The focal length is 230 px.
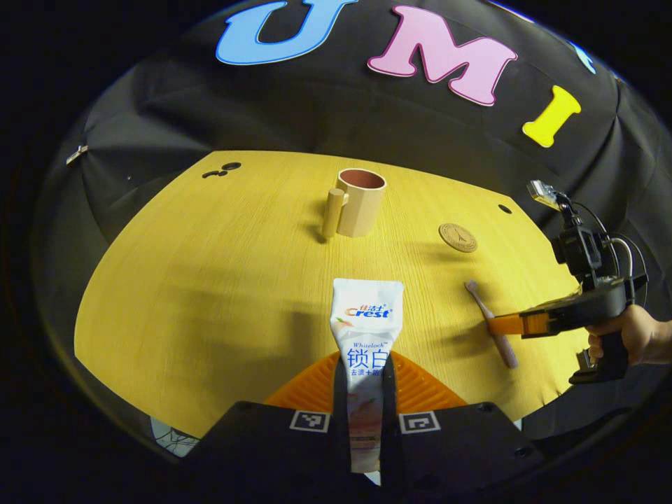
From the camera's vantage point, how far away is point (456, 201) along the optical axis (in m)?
0.535

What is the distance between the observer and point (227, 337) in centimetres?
21.6

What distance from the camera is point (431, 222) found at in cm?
43.7

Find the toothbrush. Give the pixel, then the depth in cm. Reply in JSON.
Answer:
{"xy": [505, 350], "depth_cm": 22.2}

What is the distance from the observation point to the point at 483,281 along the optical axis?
32.9 centimetres

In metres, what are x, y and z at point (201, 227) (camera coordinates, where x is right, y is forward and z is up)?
(-0.234, 0.337, 0.049)

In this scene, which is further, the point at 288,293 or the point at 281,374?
the point at 288,293

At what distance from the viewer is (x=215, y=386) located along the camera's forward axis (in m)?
0.169

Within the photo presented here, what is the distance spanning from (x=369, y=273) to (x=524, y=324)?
22.7 cm

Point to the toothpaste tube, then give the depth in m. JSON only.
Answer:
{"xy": [364, 336], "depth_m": 0.126}

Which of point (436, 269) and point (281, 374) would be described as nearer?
point (281, 374)

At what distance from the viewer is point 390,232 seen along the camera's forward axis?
1.282 ft

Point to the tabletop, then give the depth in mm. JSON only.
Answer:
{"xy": [201, 281], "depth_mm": 263}

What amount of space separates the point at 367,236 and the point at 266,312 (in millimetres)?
215

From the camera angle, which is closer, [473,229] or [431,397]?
[431,397]

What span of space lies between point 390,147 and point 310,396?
2.118ft

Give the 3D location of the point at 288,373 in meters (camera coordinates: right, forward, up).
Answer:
(-0.053, 0.196, -0.140)

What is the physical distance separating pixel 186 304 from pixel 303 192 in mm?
328

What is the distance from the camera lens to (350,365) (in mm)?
116

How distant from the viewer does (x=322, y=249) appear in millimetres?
336
